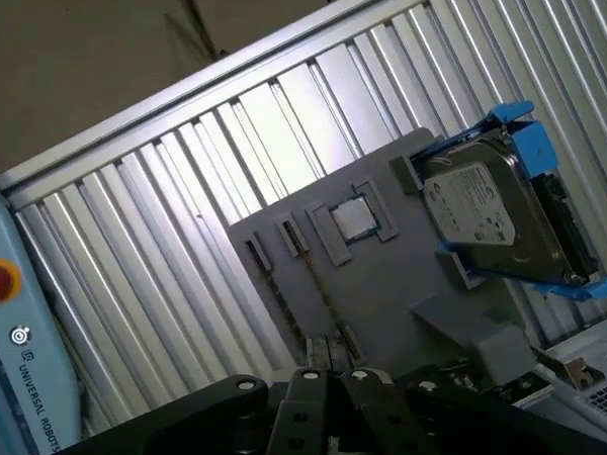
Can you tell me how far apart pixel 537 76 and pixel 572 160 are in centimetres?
8.5

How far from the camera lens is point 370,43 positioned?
1.205 ft

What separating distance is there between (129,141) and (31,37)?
993 mm

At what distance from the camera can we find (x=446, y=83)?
371 millimetres

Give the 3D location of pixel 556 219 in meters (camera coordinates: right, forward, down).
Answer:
(0.140, 0.221, -0.004)

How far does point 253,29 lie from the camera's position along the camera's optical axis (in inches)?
36.25

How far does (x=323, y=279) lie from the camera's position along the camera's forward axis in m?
0.360

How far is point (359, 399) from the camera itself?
0.100m

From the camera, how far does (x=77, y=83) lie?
1.055 meters

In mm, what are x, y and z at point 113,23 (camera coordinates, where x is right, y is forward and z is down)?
(-504, 1058, -541)

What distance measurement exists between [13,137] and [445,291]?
117.2 cm

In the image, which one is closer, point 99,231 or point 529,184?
point 529,184

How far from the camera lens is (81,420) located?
1.116 ft

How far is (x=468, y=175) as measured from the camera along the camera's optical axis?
0.872 ft

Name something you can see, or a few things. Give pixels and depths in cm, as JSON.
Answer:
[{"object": "gray tray", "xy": [377, 284], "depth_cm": 36.3}, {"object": "processor chip", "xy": [356, 221], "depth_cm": 35.3}, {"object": "hard drive", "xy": [489, 214], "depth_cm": 26.7}]

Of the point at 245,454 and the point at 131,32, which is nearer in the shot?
the point at 245,454

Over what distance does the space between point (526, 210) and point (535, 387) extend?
186mm

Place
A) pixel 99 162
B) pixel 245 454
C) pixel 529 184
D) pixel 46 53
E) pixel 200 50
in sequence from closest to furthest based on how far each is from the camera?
pixel 245 454 → pixel 529 184 → pixel 99 162 → pixel 200 50 → pixel 46 53
